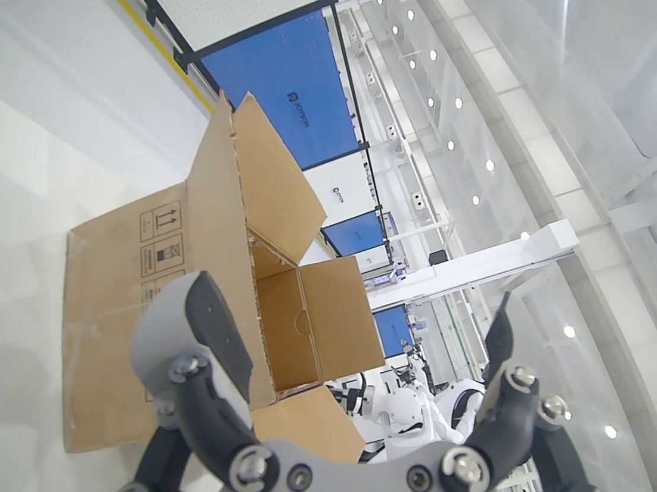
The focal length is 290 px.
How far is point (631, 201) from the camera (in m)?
3.895
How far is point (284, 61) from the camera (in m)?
2.120
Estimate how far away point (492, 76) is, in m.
5.029
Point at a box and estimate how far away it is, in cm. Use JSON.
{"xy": [183, 226], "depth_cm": 28.1}
